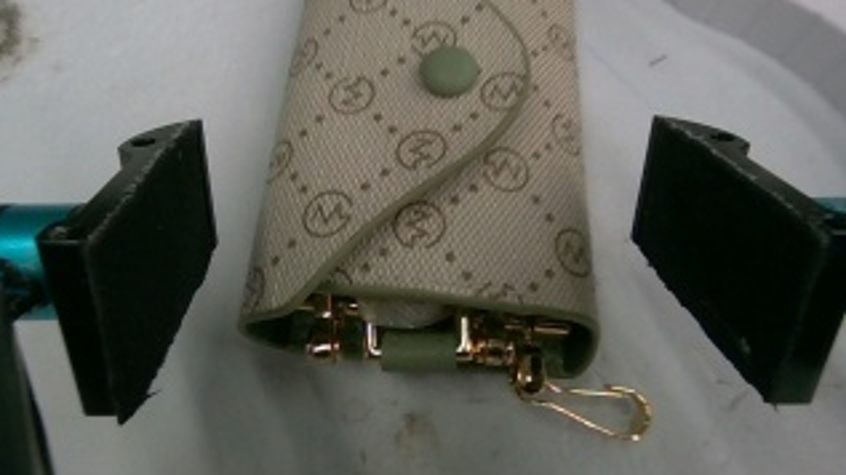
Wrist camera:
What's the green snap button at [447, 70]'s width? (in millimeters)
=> 10 mm
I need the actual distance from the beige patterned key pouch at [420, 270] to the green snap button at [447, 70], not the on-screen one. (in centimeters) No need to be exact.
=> 4 cm
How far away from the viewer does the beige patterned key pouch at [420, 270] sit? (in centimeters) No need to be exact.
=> 9 cm
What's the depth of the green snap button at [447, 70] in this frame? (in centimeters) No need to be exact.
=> 10 cm
